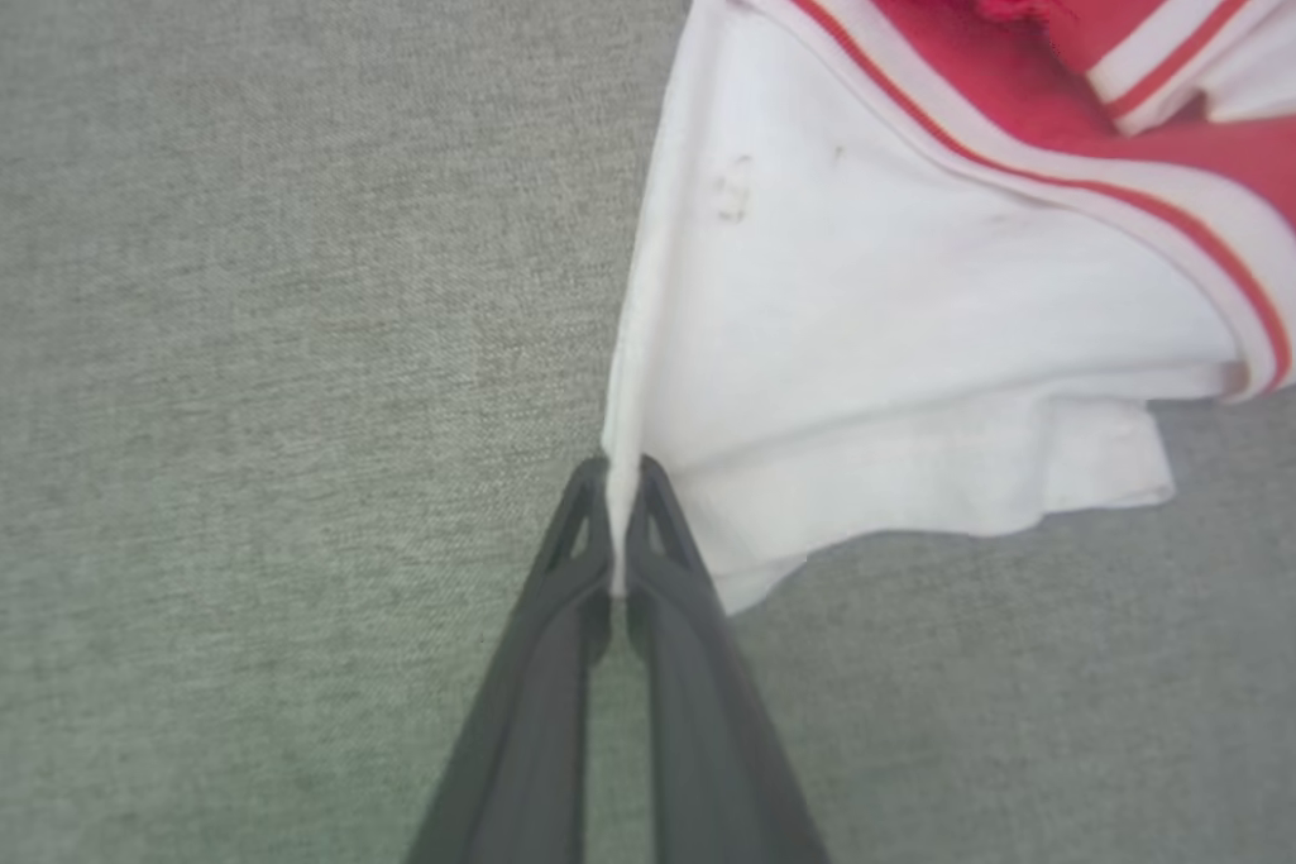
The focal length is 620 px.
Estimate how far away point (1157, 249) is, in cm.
9.8
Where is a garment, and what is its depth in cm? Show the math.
Pixel: (951, 271)
Opposite edges: (634, 257), (1265, 390)
Span in the image = √((1265 − 634)² + (390 − 257)²) = 645 px
True span ≈ 11.7 cm
Depth = focal length × true span / span in the image = 620 × 11.7 / 645 = 11.2 cm
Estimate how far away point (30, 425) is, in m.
0.11
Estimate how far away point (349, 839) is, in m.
0.10
